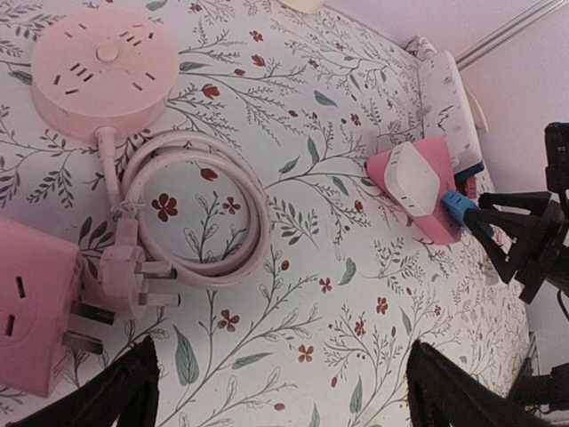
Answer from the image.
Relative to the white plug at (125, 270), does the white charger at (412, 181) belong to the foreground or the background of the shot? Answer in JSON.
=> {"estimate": "the background"}
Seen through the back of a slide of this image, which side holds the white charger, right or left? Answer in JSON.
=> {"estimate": "left"}
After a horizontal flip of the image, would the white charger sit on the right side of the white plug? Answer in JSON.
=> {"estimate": "no"}
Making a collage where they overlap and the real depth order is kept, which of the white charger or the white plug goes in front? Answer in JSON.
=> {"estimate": "the white plug"}
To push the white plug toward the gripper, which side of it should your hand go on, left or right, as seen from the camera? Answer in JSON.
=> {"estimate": "left"}
